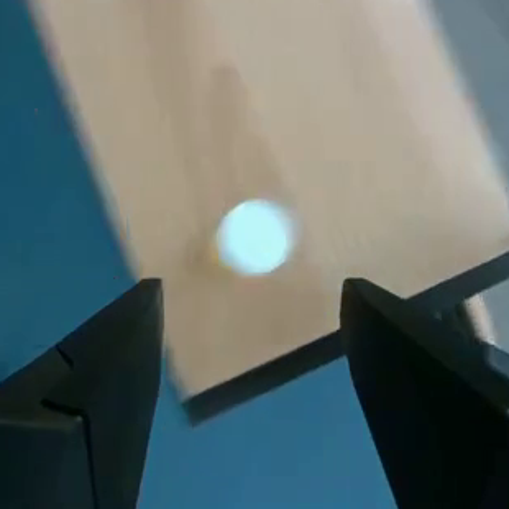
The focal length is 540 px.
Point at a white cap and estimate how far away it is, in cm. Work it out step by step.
Location: (253, 237)
Opposite edges: (215, 237), (293, 237)
Apparent span = 293 − 215 = 78 px
Real span ≈ 2.8 cm
Depth = focal length × real span / apparent span = 540 × 2.8 / 78 = 19.4 cm
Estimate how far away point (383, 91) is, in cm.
28.1
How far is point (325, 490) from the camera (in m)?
0.387
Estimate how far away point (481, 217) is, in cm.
27.7
